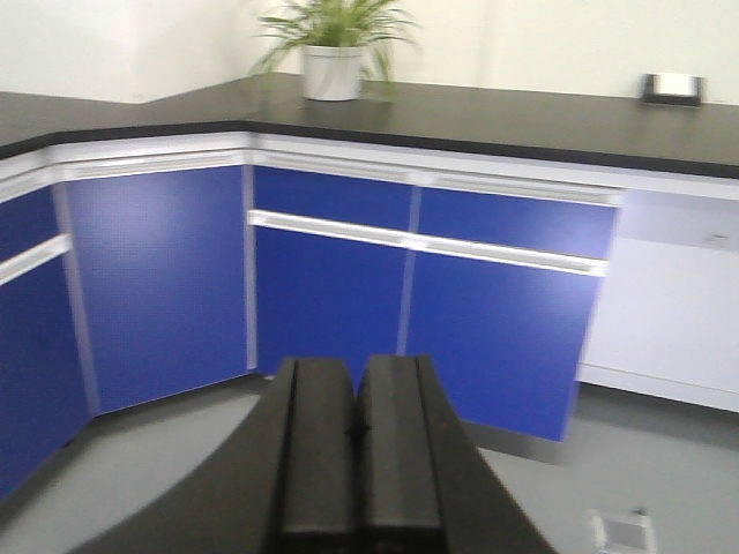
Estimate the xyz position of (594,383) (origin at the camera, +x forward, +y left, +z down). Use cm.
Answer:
(162.7, -67.0, 37.4)

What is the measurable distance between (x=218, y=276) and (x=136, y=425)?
0.439 m

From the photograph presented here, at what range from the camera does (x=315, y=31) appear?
55.04 inches

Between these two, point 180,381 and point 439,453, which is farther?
point 180,381

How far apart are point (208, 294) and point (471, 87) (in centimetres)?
100.0

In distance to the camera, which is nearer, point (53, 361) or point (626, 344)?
point (53, 361)

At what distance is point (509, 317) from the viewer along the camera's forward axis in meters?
1.237

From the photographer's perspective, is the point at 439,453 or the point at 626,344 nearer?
the point at 439,453

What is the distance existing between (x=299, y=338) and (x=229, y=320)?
18.0 cm

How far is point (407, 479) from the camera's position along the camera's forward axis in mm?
79

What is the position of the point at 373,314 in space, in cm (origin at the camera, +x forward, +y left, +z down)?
(133.4, -3.9, 14.7)

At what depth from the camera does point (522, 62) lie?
1.685 meters

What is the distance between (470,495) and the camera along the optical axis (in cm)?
7.5

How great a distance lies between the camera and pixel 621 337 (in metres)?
1.555

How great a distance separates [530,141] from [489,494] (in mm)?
1093

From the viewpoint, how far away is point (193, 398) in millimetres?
1534

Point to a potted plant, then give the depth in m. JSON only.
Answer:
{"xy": [336, 47], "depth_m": 1.374}

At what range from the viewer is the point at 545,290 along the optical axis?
46.81 inches
